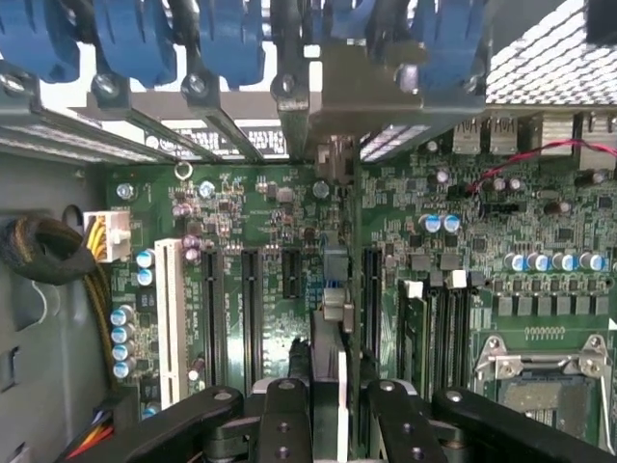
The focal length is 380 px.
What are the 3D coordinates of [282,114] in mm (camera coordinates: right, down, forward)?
(-6, -30, 95)

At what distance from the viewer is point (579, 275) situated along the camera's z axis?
200 millimetres

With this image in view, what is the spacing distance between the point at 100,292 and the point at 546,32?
0.680ft

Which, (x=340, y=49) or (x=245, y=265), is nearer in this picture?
(x=340, y=49)

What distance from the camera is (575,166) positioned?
16.9cm

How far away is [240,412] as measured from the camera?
0.099 meters

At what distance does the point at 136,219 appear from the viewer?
194 mm

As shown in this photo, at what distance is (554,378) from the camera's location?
0.663ft

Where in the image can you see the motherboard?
[252, 222]

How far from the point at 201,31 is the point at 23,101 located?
47 mm

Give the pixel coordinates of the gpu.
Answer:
[336, 319]

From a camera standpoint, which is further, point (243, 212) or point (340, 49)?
point (243, 212)

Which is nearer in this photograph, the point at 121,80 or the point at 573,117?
the point at 121,80

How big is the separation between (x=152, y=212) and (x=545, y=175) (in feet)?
0.669

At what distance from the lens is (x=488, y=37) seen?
0.279 ft

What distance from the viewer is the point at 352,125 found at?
101mm

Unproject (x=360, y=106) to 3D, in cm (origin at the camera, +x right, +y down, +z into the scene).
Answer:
(1.2, -3.0, 8.7)

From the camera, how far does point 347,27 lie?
75 millimetres

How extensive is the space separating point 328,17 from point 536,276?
0.184 metres
